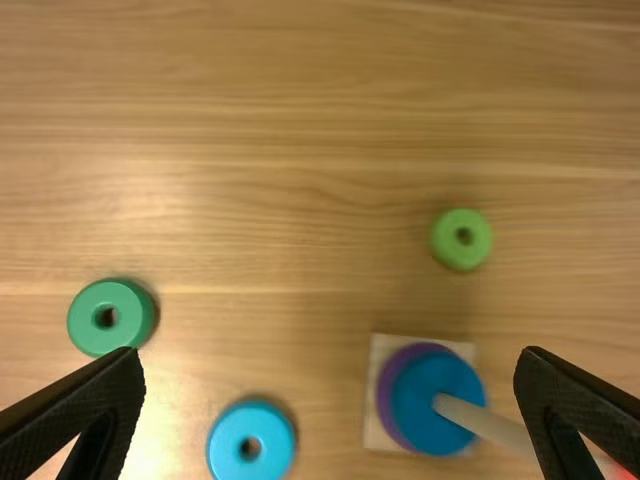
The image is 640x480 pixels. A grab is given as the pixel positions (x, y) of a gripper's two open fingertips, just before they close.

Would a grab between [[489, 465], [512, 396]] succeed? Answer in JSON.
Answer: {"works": true}

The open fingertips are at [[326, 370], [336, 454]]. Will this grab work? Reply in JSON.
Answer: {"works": false, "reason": "misses"}

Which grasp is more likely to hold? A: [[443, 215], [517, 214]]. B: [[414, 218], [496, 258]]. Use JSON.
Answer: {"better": "B", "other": "finger_hits_object"}

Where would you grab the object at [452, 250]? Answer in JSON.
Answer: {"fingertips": [[438, 204], [472, 279]]}

